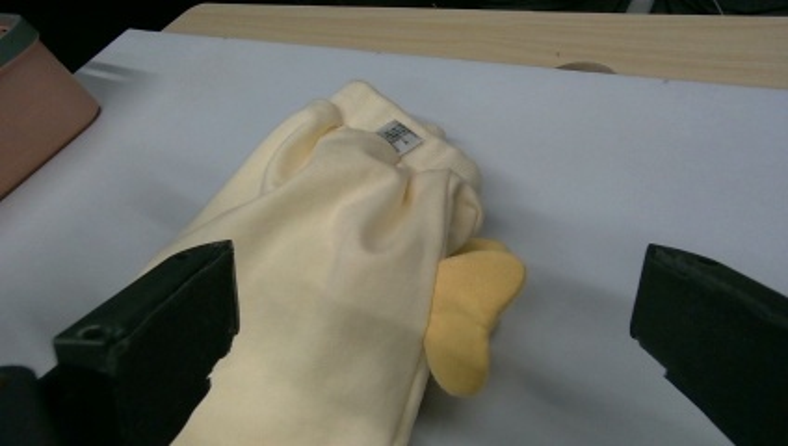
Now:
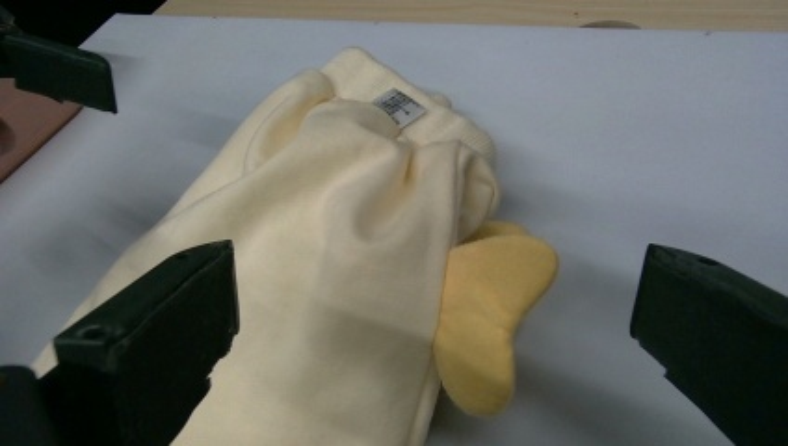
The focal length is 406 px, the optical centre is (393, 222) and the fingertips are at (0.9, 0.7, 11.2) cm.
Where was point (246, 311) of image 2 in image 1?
[263, 309]
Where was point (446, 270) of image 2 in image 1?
[436, 278]
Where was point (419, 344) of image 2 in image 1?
[412, 337]
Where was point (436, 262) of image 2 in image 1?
[428, 271]
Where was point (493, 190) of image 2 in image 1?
[477, 212]
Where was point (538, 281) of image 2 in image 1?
[509, 288]
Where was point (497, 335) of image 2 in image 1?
[476, 331]
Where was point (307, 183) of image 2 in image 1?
[319, 201]
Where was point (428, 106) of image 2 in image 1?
[424, 137]
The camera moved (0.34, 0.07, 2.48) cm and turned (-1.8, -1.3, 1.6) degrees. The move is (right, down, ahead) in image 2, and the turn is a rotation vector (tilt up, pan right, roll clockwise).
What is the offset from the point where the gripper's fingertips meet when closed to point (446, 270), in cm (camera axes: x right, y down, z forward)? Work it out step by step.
In image 1: (436, 278)
Lens distortion: small
Corrected for the turn = (436, 278) rotated by (1.8, 1.3, -1.6) degrees = (447, 264)
Disparity in y = 264 - 270 = -6 px, too small to triangulate
Estimated depth ≈ 11.4 cm
Right of the camera = (x - centre x) · depth / focal length = (446 - 393) · 11.4 / 406 = 1.5 cm
Down from the camera = (y - centre y) · depth / focal length = (270 - 222) · 11.4 / 406 = 1.3 cm
From the fingertips = (right, down, depth) - fingertips = (1.5, 1.3, 11.4) - (0.9, 0.7, 11.2) = (0.6, 0.6, 0.2) cm
Would the fingertips close on that exact spot? yes
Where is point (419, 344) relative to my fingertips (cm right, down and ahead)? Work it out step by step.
In image 1: (412, 337)
Lens distortion: small
Corrected for the turn = (412, 337) rotated by (1.8, 1.3, -1.6) degrees = (424, 323)
Disparity in y = 323 - 344 = -21 px
Pixels from centre = 323 - 222 = 101 px
Depth = (focal length · move down - pixels from centre · move ahead) / disparity = (406 · 0.07 - 101 · 2.48) / (-21) = (28.42 - 250.48) / (-21) = -222.06 / (-21) = 10.6 cm
Right of the camera = (x - centre x) · depth / focal length = (419 - 393) · 10.6 / 406 = 0.7 cm
Down from the camera = (y - centre y) · depth / focal length = (344 - 222) · 10.6 / 406 = 3.2 cm
From the fingertips = (right, down, depth) - fingertips = (0.7, 3.2, 10.6) - (0.9, 0.7, 11.2) = (-0.2, 2.5, -0.6) cm
Would the fingertips close on that exact spot? no
